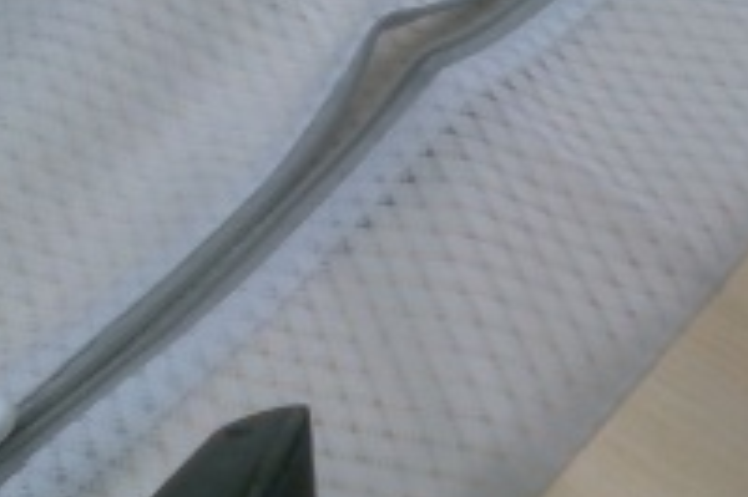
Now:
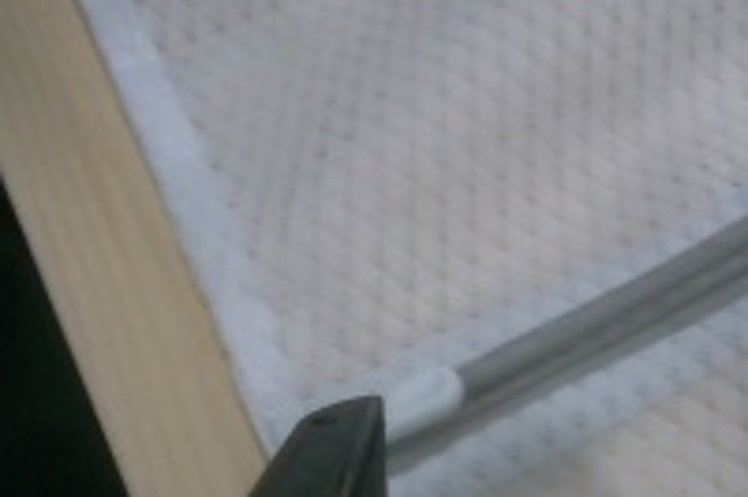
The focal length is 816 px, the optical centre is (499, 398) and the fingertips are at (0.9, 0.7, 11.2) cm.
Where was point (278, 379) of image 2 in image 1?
out of view
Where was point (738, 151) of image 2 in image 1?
[251, 137]
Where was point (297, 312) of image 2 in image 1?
out of view
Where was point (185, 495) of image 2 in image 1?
out of view
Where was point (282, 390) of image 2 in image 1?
out of view
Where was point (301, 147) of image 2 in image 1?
out of view
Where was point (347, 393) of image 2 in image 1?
out of view
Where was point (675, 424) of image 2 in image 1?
[237, 379]
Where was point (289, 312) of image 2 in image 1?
out of view
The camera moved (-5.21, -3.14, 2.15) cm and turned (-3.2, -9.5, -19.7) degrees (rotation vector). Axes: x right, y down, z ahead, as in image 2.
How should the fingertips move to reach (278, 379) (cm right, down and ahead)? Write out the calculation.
Match in image 1: out of view, so can't triangulate
Depth by eye ~ 15.3 cm
Right of the camera = (x - centre x) * depth / focal length = (278 - 499) * 15.3 / 816 = -4.1 cm
Down from the camera = (y - centre y) * depth / focal length = (379 - 398) * 15.3 / 816 = -0.4 cm
Offset = (right, down, depth) - fingertips = (-4.1, -0.4, 15.3) - (0.9, 0.7, 11.2) = (-5.0, -1.1, 4.1) cm
Would the fingertips close on that exact spot? no
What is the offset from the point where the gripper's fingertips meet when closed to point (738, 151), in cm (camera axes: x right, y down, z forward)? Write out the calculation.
Match in image 1: (251, 137)
Lens distortion: small
Without the rotation = (251, 137) rotated by (3.2, 9.5, 19.7) degrees = (495, 49)
Shift in x = 495 - 738 = -243 px
Pixels from centre = 495 - 499 = -4 px
Depth = (focal length * move right - pixels from centre * move ahead) / shift = (816 * (-5.21) - (-4) * 2.15) / (-243) = (-4251.36 - (-8.6)) / (-243) = -4242.76 / (-243) = 17.5 cm
Right of the camera = (x - centre x) * depth / focal length = (738 - 499) * 17.5 / 816 = 5.1 cm
Down from the camera = (y - centre y) * depth / focal length = (151 - 398) * 17.5 / 816 = -5.3 cm
Offset = (right, down, depth) - fingertips = (5.1, -5.3, 17.5) - (0.9, 0.7, 11.2) = (4.2, -6.0, 6.3) cm
Would the fingertips close on that exact spot? no
